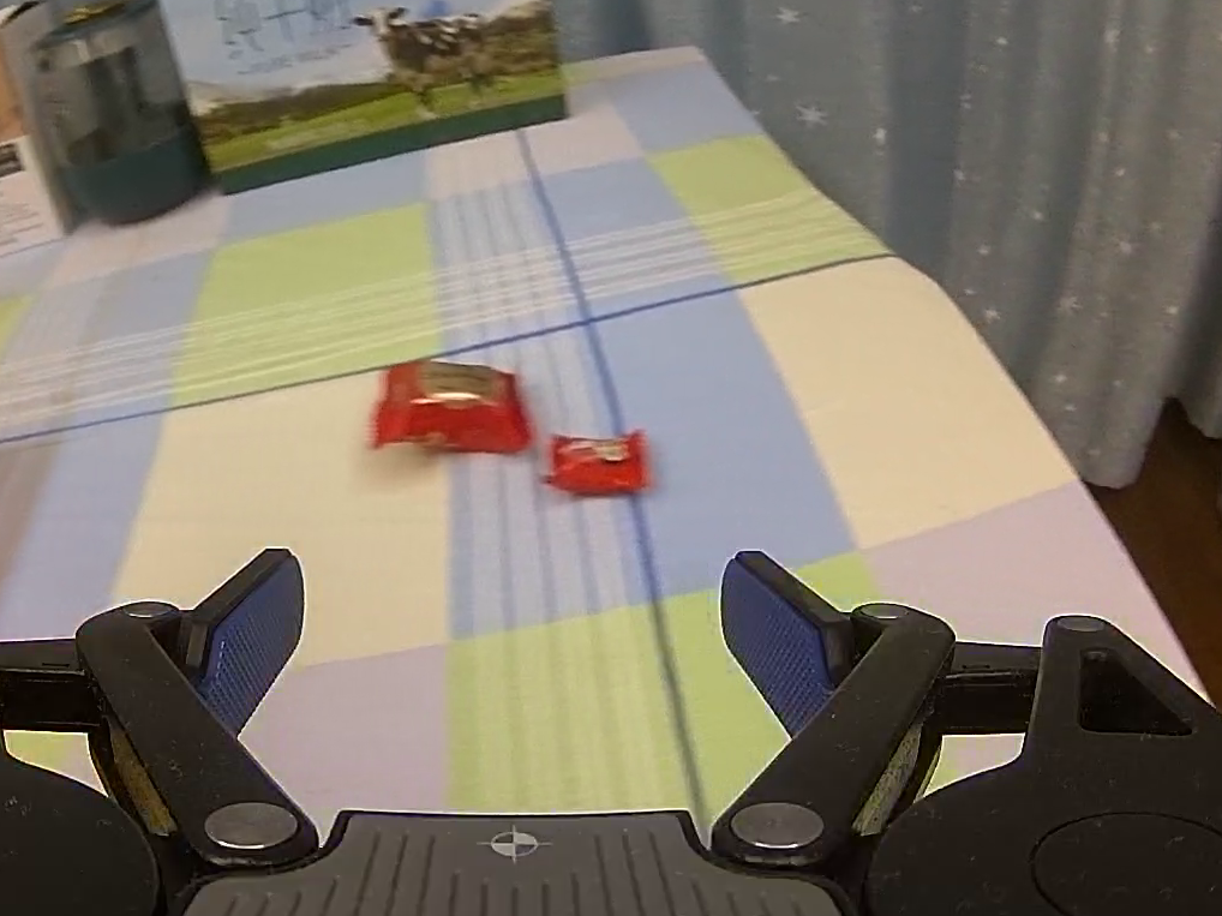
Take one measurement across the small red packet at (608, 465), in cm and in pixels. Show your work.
Real size ≈ 4.2 cm
Endpoints: (543, 469), (650, 463)
Size in pixels = √((650 − 543)² + (469 − 463)²) = 107 px
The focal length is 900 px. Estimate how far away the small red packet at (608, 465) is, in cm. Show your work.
Depth = focal length × real size ÷ size in pixels = 900 × 4.2 ÷ 107 = 35.3 cm
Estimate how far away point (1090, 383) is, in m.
1.10
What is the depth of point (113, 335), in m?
0.52
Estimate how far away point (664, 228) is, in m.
0.50
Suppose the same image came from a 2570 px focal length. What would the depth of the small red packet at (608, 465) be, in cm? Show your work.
Depth = focal length × real size ÷ size in pixels = 2570 × 4.2 ÷ 107 = 100.9 cm
